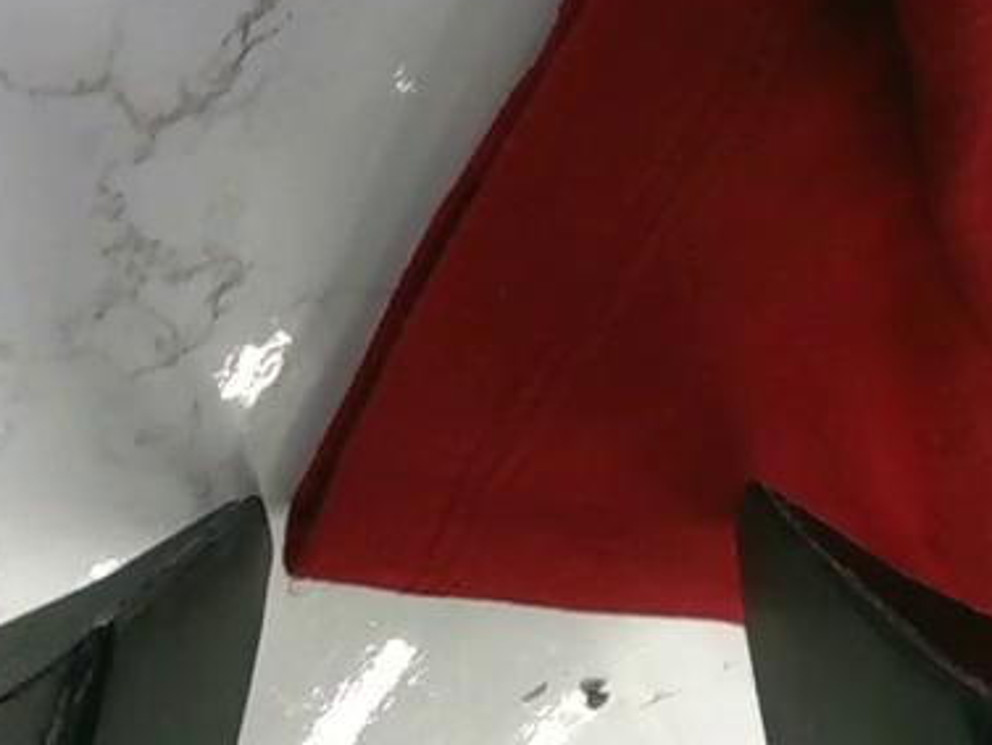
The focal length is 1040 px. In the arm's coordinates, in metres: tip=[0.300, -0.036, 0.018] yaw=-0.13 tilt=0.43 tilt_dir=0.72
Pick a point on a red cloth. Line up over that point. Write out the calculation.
Red cloth: at (898, 196)
Spot straight below the gripper: (495, 520)
Offset right in the image ≈ 0.055 m
Offset up in the image ≈ 0.044 m
Image right, in the arm's axes = (cos(yaw), sin(yaw)) = (cos(-0.13), sin(-0.13)) = (0.992, -0.130)
Image up, in the arm's axes = (-sin(yaw), cos(yaw)) = (0.130, 0.992)
Move = offset right * image right + offset up * image up = 0.055 * (0.992, -0.130) + 0.044 * (0.130, 0.992) = (0.060, 0.036) m
Target = tip + move = (0.300, -0.036) + (0.060, 0.036) = (0.360, 0.000) m
Distance to move = sqrt(0.060^2 + 0.036^2) = 0.070 m
Lined up before the move (within 0.02 m)? 0.070 >= 0.02, so no
